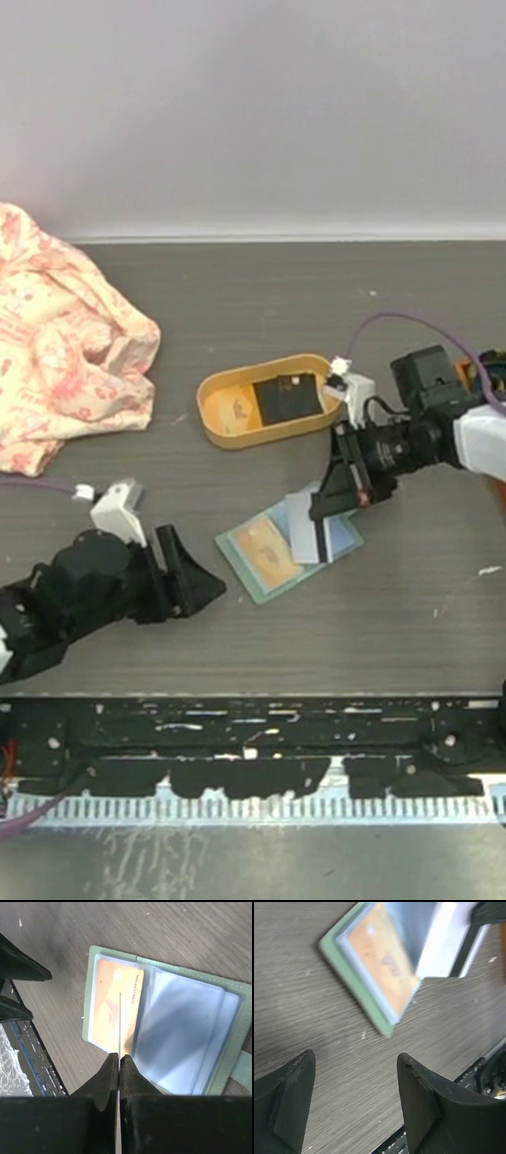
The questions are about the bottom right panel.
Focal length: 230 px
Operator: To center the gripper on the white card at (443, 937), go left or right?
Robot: Looks like right.
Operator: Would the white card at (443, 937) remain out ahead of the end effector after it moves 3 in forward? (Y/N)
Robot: Y.
